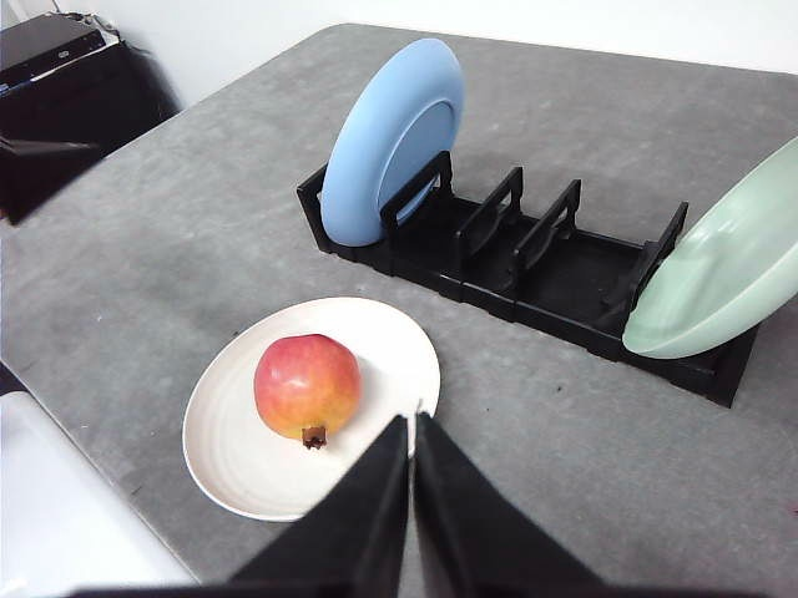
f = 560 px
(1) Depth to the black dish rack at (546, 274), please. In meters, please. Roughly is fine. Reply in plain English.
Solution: In camera coordinates, the black dish rack at (546, 274) has a depth of 0.50 m.
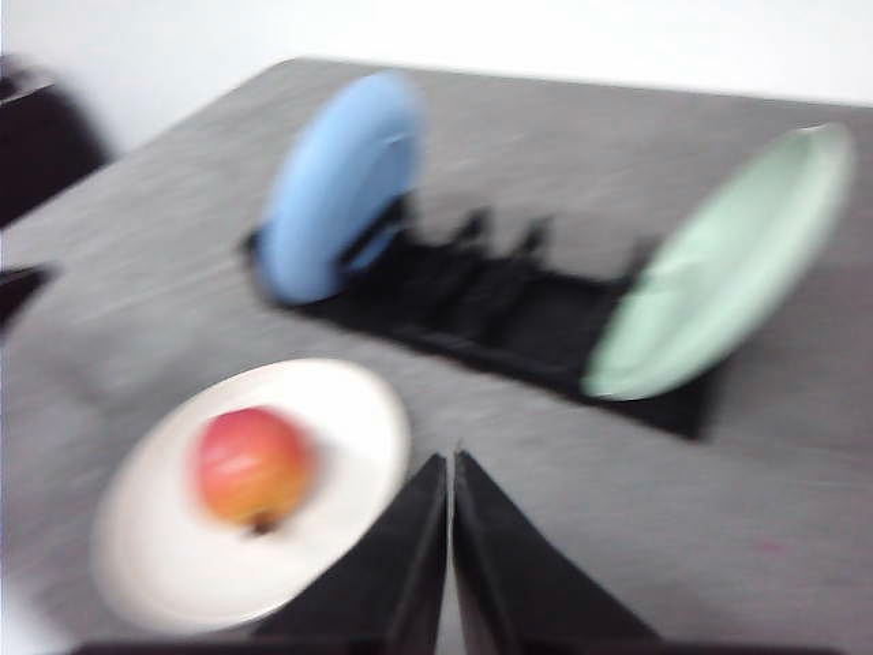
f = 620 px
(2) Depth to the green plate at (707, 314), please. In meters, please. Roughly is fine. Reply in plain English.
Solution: In camera coordinates, the green plate at (707, 314) has a depth of 0.31 m.
